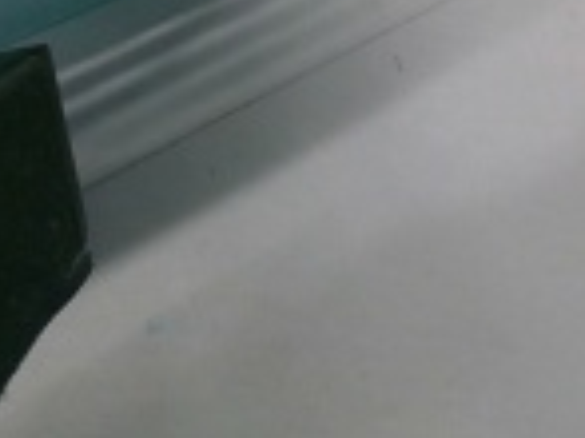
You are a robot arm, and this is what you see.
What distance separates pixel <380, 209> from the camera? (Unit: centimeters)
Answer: The depth is 13.8 cm.
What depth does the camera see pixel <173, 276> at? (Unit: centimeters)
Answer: I'd estimate 13.5 cm.
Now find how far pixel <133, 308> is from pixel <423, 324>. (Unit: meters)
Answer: roughly 0.043 m
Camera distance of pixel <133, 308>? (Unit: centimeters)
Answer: 13.4 cm.
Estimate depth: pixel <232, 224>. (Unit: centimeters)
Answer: About 13.8 cm.
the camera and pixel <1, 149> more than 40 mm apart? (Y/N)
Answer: Y.
